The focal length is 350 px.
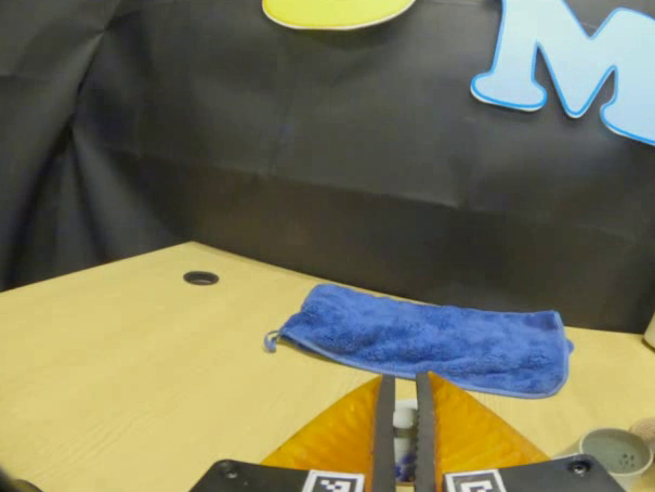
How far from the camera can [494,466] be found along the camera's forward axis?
0.215 ft

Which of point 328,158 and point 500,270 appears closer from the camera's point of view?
point 500,270

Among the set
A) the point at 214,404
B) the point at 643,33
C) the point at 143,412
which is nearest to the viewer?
the point at 143,412

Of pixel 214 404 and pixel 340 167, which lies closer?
pixel 214 404

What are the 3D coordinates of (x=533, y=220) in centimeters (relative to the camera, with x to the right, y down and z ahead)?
(35.5, -4.8, 53.4)

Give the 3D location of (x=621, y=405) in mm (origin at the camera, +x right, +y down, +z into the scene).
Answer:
(354, 249, 282)

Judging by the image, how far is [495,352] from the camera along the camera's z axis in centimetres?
39.4

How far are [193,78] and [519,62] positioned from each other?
0.663m

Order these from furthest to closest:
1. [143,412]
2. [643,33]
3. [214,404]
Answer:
[643,33] > [214,404] > [143,412]

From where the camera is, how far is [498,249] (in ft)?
1.868

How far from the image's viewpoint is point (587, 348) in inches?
18.17

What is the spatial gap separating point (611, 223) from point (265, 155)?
0.680 m

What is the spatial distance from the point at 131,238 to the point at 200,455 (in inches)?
26.17

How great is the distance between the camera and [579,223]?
0.502 meters

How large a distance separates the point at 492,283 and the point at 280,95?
0.581 metres

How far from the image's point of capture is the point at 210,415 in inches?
10.62

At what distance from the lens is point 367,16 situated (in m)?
0.526

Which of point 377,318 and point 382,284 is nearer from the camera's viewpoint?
point 377,318

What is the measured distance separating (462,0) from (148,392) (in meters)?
0.864

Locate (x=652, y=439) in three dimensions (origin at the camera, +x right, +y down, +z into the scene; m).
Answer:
(0.319, 0.253, 0.188)

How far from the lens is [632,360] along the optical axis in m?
0.399

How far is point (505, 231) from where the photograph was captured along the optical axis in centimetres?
55.7

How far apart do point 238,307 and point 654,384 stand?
662 mm
